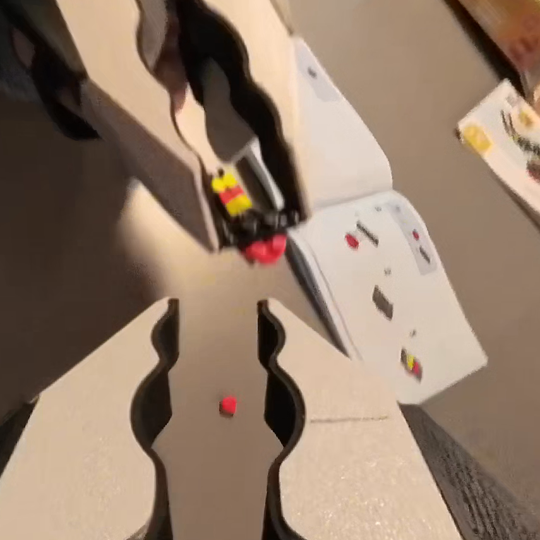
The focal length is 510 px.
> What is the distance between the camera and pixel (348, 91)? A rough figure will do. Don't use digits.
Sixteen inches.
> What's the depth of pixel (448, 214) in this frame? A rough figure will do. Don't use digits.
Sixteen inches.
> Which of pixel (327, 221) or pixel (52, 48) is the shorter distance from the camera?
Pixel (52, 48).
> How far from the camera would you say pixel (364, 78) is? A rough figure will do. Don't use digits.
Seventeen inches.
